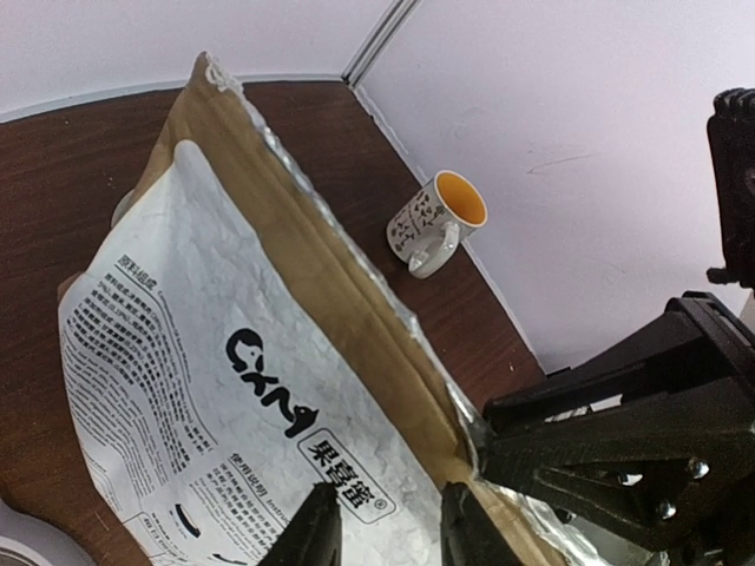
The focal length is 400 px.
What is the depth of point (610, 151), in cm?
49.7
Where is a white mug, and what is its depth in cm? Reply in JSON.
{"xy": [446, 211], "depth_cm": 46.3}
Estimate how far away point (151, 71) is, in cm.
43.3
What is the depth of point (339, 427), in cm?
12.5
